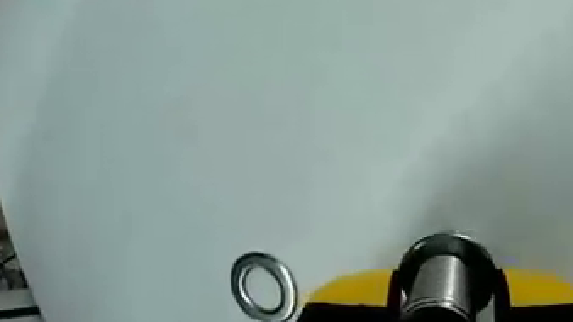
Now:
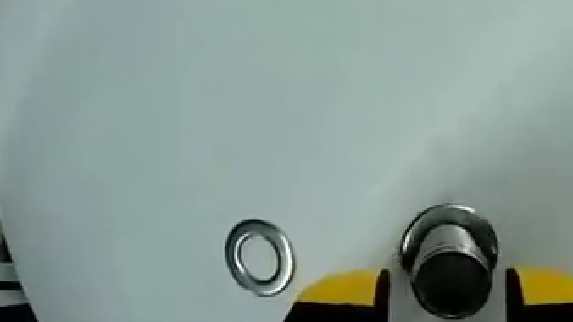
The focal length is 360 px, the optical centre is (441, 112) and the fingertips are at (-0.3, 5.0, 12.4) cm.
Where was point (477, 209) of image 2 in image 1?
[471, 224]
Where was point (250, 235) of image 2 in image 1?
[252, 268]
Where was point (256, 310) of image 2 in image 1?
out of view
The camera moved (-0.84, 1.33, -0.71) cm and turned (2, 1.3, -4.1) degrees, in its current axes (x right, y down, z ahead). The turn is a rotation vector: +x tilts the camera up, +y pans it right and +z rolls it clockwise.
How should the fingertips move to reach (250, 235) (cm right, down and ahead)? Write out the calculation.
In image 1: (252, 268)
Lens distortion: too large to triangulate
Estimated depth ~ 14.3 cm
Right of the camera ~ -8.9 cm
Down from the camera ~ 5.7 cm
Offset = (right, down, depth) - fingertips = (-8.9, 5.7, 14.3) - (-0.3, 5.0, 12.4) = (-8.6, 0.7, 1.9) cm
If I closed now, would that point be between the fingertips? no
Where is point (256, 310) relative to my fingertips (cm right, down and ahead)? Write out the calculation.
In image 1: out of view, so can't triangulate
Estimated depth ~ 13.4 cm
Right of the camera ~ -8.7 cm
Down from the camera ~ 9.4 cm
Offset = (right, down, depth) - fingertips = (-8.7, 9.4, 13.4) - (-0.3, 5.0, 12.4) = (-8.4, 4.4, 1.0) cm
If I closed now, would that point be between the fingertips? no
